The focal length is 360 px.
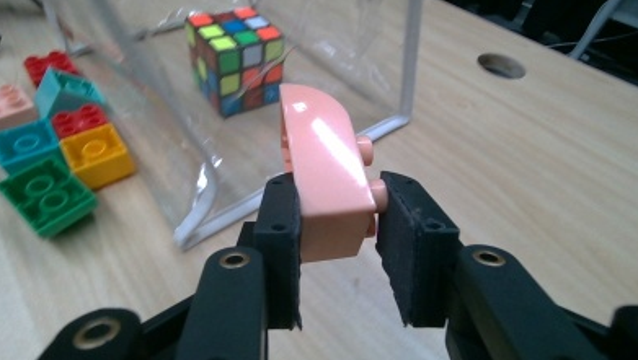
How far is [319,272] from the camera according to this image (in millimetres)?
201

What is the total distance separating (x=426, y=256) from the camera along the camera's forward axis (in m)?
0.075

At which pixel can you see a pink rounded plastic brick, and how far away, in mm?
[328, 171], 98 mm

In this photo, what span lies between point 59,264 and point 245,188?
11.1 cm

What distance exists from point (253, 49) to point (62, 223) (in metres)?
0.161

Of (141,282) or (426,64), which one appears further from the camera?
(426,64)

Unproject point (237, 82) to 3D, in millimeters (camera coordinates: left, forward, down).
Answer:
(61, 261, -73)

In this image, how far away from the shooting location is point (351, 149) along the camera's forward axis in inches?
4.23

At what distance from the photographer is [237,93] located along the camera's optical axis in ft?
0.880

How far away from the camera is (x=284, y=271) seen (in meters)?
0.072

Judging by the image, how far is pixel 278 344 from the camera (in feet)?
0.573

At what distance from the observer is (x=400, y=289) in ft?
0.276

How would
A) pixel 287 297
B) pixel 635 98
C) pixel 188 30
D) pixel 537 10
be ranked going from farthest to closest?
pixel 537 10 > pixel 635 98 > pixel 188 30 > pixel 287 297

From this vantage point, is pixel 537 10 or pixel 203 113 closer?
pixel 203 113

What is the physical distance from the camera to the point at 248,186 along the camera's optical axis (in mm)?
237

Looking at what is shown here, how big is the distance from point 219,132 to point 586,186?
0.278 meters

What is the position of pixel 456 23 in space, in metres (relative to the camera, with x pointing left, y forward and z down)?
(-0.166, 0.431, -0.190)

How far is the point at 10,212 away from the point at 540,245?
1.072 feet
